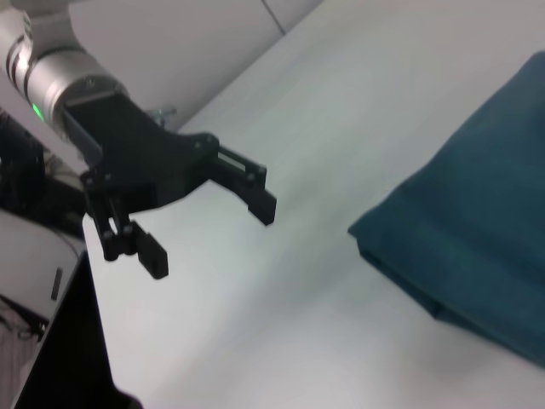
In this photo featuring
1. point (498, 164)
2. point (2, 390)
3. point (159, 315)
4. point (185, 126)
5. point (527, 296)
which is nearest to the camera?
point (527, 296)

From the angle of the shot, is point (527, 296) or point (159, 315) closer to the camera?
point (527, 296)

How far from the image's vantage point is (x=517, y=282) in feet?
0.92

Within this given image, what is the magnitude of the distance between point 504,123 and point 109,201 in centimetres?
25.0

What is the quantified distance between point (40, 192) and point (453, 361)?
179.4cm

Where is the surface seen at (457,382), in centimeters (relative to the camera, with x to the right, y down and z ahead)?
(10.5, 10.3, 30.5)

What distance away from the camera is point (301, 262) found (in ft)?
1.48

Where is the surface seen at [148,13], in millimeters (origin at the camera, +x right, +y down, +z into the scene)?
(-183, -273, 737)

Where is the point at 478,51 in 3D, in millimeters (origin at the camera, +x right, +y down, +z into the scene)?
(193, -149, 501)

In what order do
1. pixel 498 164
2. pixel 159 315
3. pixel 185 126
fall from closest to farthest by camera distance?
1. pixel 498 164
2. pixel 159 315
3. pixel 185 126

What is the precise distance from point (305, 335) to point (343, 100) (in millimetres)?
296

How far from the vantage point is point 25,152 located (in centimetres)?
173.9

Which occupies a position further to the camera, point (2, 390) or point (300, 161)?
point (2, 390)

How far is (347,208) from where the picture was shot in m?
0.46

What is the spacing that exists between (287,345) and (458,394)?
0.454ft

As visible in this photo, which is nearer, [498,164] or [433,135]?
[498,164]

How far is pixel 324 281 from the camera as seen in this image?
42.0 cm

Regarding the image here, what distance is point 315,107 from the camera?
61.2 centimetres

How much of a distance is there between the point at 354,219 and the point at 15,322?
2.30 m

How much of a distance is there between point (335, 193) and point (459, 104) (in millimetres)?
136

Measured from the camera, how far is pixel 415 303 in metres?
0.36

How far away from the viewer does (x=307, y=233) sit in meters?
0.47

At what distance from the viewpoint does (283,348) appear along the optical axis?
39.9cm
